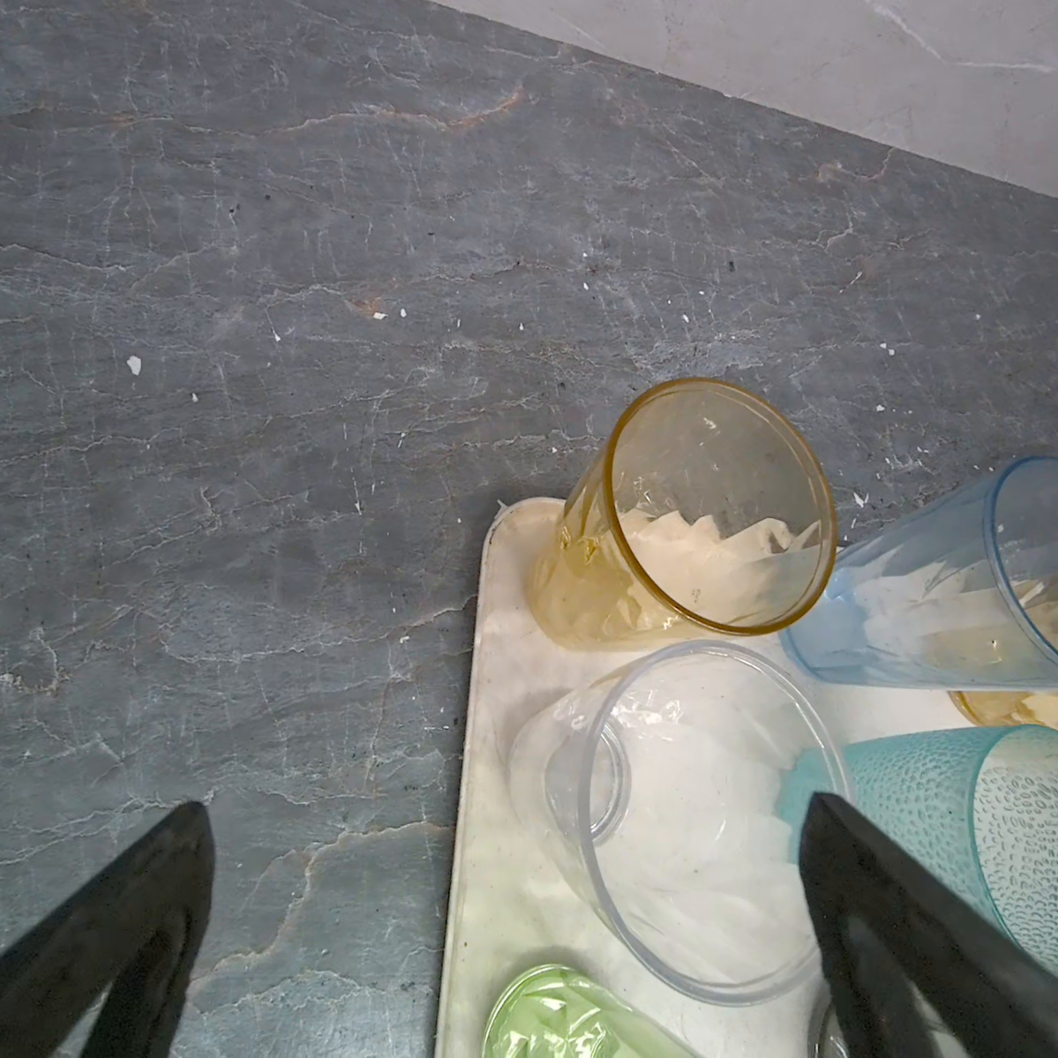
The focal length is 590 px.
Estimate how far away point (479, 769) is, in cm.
28.0
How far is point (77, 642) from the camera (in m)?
0.262
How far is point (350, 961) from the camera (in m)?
0.247
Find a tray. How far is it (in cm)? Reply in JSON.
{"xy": [520, 919], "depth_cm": 26.4}
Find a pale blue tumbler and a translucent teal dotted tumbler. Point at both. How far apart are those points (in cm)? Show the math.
Pale blue tumbler: pixel (1008, 589), depth ≈ 21.0 cm
Translucent teal dotted tumbler: pixel (1008, 809), depth ≈ 21.0 cm
Gap in the image plane ≈ 7.3 cm
Depth gap = 21.0 − 21.0 = 0.0 cm
Distance = √(gap in the image plane² + depth gap²) = √(7.3² + 0.0²) = 7.3 cm
